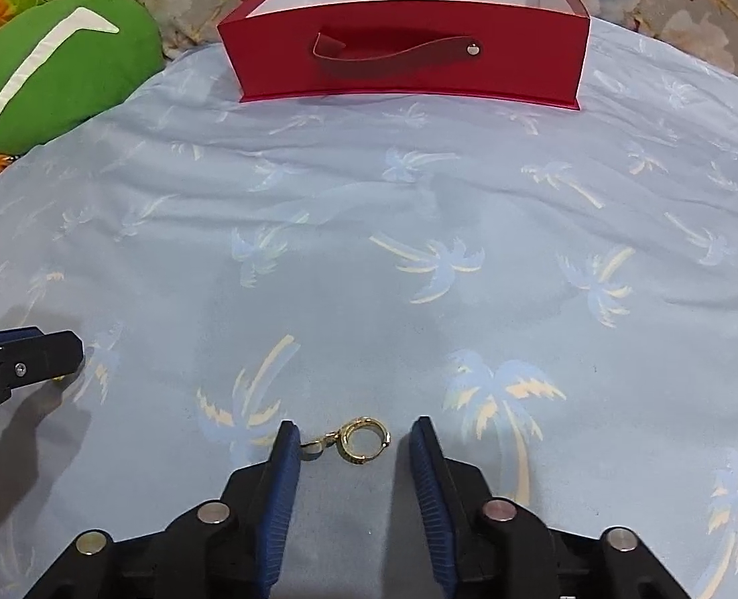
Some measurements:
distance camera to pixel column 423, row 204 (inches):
8.3
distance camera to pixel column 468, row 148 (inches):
10.1
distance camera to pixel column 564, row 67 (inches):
11.2
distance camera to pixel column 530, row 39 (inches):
10.7
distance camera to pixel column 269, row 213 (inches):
8.6
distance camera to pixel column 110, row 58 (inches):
18.8
